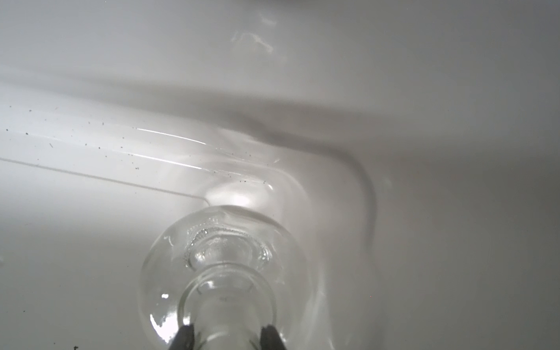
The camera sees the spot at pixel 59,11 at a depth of 162 mm.
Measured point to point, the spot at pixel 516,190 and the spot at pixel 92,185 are 314 mm apart.
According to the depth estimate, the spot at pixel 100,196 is 169 mm from the camera.
